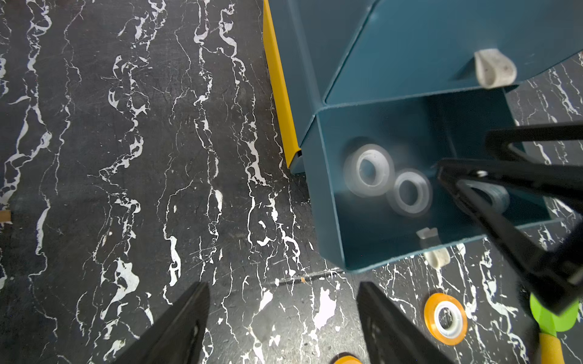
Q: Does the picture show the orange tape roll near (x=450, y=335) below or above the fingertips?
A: below
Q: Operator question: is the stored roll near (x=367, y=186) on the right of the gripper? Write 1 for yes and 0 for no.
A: 1
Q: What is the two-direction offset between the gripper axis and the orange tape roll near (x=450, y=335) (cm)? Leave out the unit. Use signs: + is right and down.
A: 21.0, 19.6
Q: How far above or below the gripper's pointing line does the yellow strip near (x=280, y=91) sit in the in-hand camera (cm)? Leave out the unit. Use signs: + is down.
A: -6.4
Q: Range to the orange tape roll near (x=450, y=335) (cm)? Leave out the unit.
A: 25.8
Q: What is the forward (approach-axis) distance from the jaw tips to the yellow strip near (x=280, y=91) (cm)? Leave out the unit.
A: 19.3
